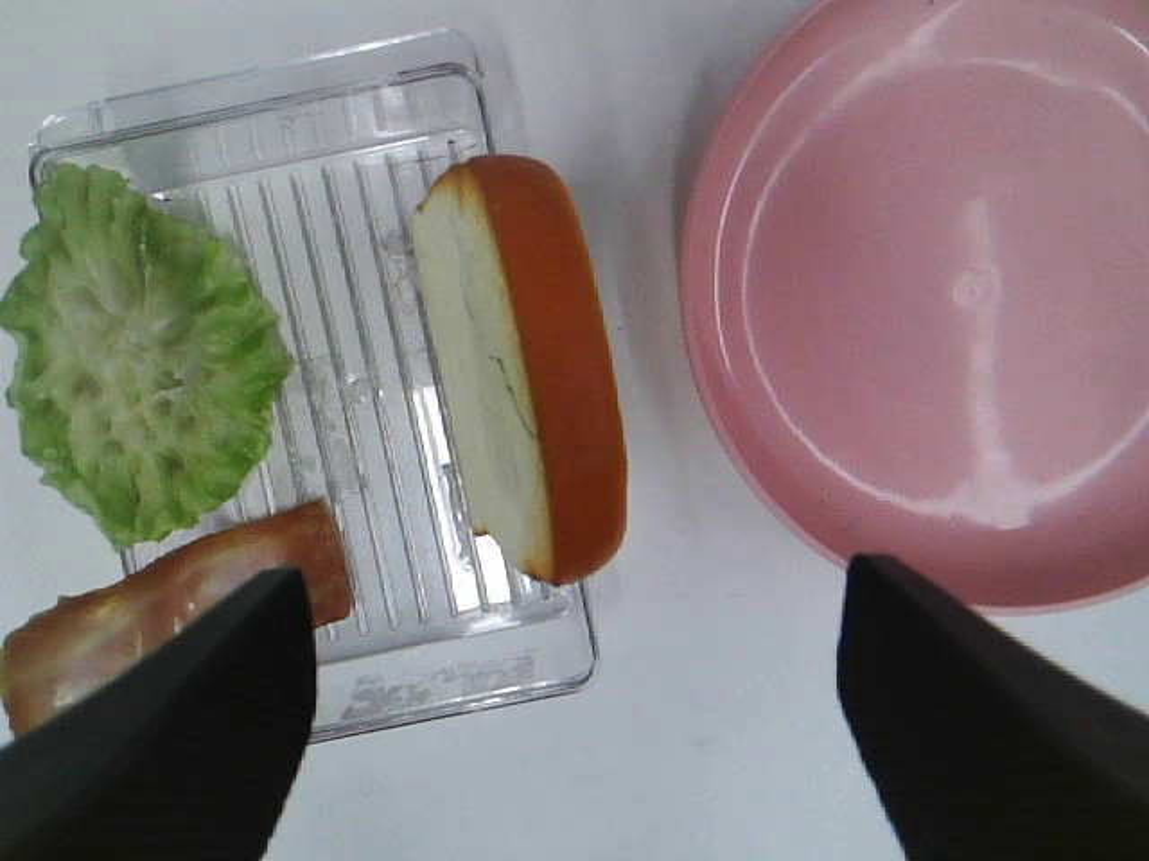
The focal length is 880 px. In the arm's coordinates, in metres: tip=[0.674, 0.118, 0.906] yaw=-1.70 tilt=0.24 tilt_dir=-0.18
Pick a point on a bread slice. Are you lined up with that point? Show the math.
Bread slice: at (499, 246)
Where the gripper would land: (562, 514)
Error right in the image ≈ -0.013 m
Error up in the image ≈ 0.053 m
Image right, in the arm's axes = (cos(yaw), sin(yaw)) = (cos(-1.70), sin(-1.70)) = (-0.129, -0.992)
Image up, in the arm's axes = (-sin(yaw), cos(yaw)) = (0.992, -0.129)
Move = error right × image right + error up × image up = -0.013 × (-0.129, -0.992) + 0.053 × (0.992, -0.129) = (0.054, 0.006) m
Target = tip + move = (0.674, 0.118) + (0.054, 0.006) = (0.728, 0.124) m
Distance to move = √(0.054² + 0.006²) = 0.054 m
Lined up (within 0.02 m)? 0.054 ≥ 0.02, so no
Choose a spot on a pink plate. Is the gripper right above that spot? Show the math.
Pink plate: at (916, 241)
Where the gripper would land: (562, 514)
Error right in the image ≈ 0.120 m
Error up in the image ≈ 0.061 m
Image right, in the arm's axes = (cos(yaw), sin(yaw)) = (cos(-1.70), sin(-1.70)) = (-0.129, -0.992)
Image up, in the arm's axes = (-sin(yaw), cos(yaw)) = (0.992, -0.129)
Move = error right × image right + error up × image up = 0.120 × (-0.129, -0.992) + 0.061 × (0.992, -0.129) = (0.045, -0.127) m
Target = tip + move = (0.674, 0.118) + (0.045, -0.127) = (0.719, -0.009) m
Distance to move = √(0.045² + (-0.127)²) = 0.135 m
Lined up (within 0.02 m)? 0.135 ≥ 0.02, so no
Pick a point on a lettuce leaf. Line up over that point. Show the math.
Lettuce leaf: at (153, 359)
Where the gripper would land: (562, 514)
Error right in the image ≈ -0.128 m
Error up in the image ≈ 0.019 m
Image right, in the arm's axes = (cos(yaw), sin(yaw)) = (cos(-1.70), sin(-1.70)) = (-0.129, -0.992)
Image up, in the arm's axes = (-sin(yaw), cos(yaw)) = (0.992, -0.129)
Move = error right × image right + error up × image up = -0.128 × (-0.129, -0.992) + 0.019 × (0.992, -0.129) = (0.035, 0.125) m
Target = tip + move = (0.674, 0.118) + (0.035, 0.125) = (0.709, 0.243) m
Distance to move = √(0.035² + 0.125²) = 0.130 m
Lined up before moving (within 0.02 m)? 0.130 ≥ 0.02, so no
